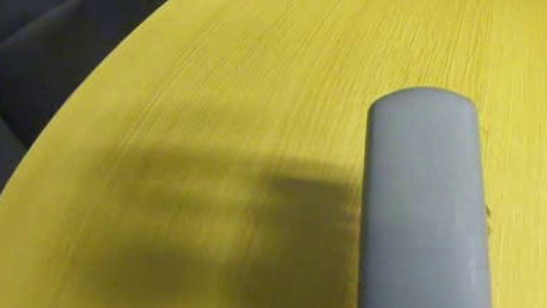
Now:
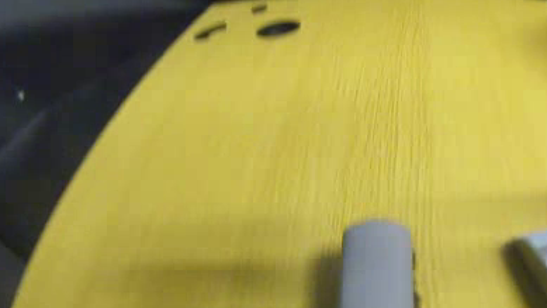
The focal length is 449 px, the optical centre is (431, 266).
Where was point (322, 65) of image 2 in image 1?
[382, 3]
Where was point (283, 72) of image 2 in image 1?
[341, 1]
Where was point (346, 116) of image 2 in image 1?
[399, 58]
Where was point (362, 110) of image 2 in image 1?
[415, 56]
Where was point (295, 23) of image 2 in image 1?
out of view
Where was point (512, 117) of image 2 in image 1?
out of view
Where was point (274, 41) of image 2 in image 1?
out of view
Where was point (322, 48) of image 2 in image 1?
out of view
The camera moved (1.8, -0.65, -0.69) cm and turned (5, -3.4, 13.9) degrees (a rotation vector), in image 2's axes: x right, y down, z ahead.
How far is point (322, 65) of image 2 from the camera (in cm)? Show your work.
Match in image 1: (382, 3)
Lens distortion: too large to triangulate
Depth ≈ 31.0 cm
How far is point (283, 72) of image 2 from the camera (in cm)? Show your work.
Match in image 1: (341, 1)
Lens distortion: too large to triangulate
Depth ≈ 30.4 cm
